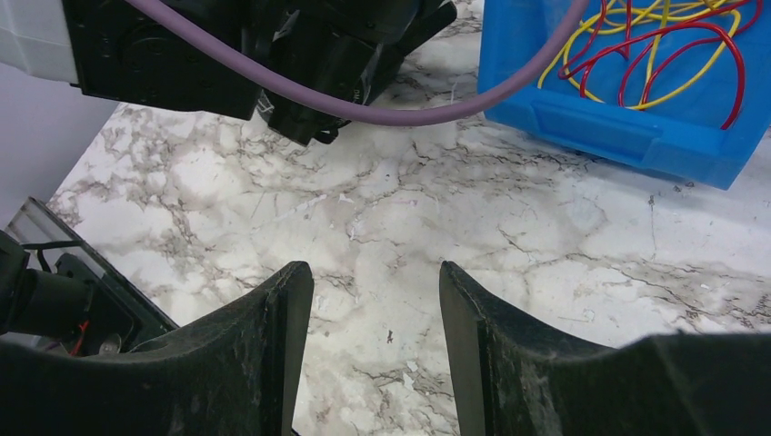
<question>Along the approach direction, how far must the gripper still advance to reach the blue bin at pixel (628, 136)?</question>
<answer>About 9.7 centimeters</answer>
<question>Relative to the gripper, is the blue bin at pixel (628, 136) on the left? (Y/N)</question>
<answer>N</answer>
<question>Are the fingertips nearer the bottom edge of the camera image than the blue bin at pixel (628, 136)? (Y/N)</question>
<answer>Y</answer>
